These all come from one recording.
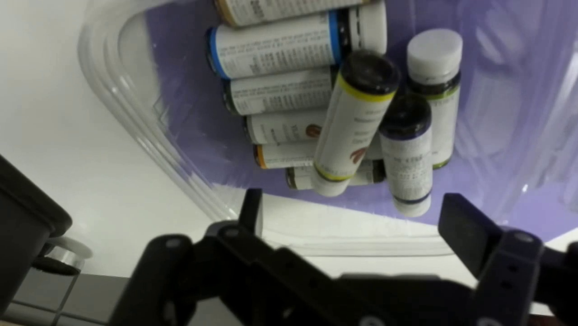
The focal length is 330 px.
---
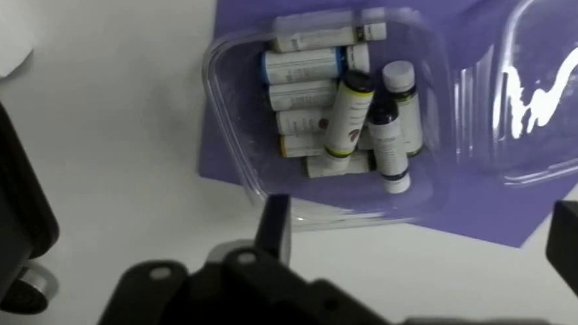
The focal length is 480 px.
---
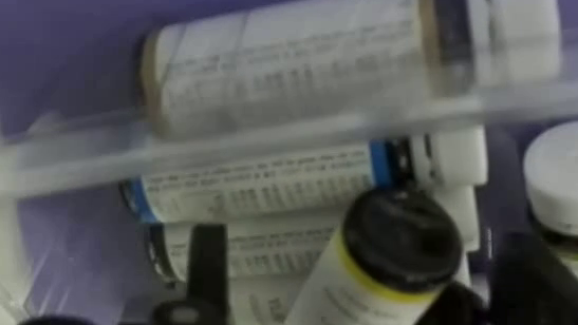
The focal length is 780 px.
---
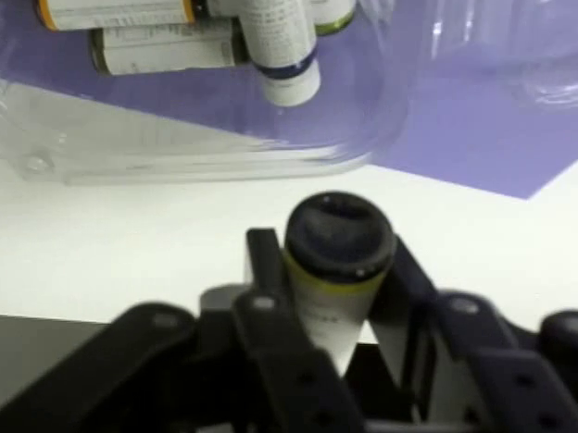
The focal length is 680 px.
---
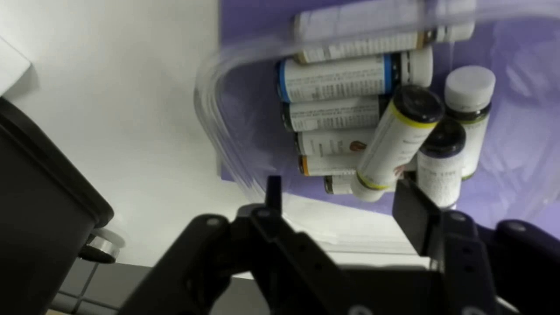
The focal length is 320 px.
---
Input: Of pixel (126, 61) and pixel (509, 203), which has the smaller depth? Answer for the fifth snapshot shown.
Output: Pixel (126, 61).
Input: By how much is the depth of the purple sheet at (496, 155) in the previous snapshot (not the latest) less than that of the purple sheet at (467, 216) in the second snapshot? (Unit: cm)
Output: 10.8 centimeters.
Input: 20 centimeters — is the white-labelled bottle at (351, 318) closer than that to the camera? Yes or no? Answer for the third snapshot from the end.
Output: Yes.
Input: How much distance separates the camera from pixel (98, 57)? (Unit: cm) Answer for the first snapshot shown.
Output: 18.8 centimeters.
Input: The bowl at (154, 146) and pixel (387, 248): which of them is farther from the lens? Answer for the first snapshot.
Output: Pixel (387, 248).
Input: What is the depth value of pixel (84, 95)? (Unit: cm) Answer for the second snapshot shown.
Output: 41.2 centimeters.
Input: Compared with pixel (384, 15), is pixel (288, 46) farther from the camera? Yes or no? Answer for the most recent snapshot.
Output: Yes.
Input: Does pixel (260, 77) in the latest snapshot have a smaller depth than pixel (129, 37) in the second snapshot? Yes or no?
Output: Yes.
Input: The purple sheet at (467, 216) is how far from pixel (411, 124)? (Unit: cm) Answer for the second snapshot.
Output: 15.0 centimeters.
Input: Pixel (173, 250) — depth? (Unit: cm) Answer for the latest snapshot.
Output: 10.0 centimeters.
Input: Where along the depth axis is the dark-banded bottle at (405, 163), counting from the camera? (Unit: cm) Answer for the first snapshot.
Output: 16.1 centimeters.
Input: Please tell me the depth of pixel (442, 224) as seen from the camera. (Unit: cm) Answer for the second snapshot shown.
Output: 46.8 centimeters.
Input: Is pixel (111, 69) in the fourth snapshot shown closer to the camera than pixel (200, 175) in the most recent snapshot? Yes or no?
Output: Yes.
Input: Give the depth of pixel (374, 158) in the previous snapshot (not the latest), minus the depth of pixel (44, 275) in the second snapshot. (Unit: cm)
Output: -26.4 centimeters.
